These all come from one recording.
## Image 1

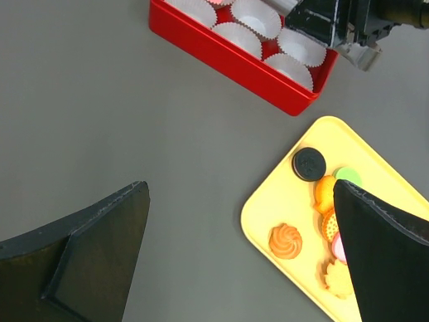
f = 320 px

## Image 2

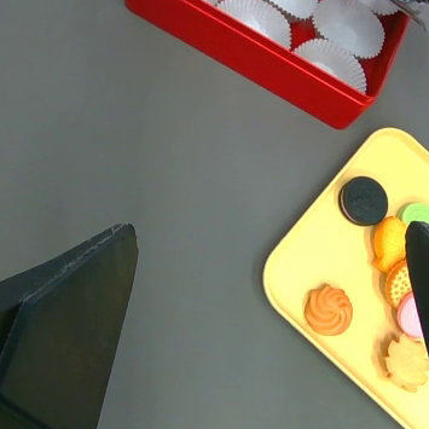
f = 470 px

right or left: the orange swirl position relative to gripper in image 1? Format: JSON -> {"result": "right"}
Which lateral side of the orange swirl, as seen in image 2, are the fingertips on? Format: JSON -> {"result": "left"}
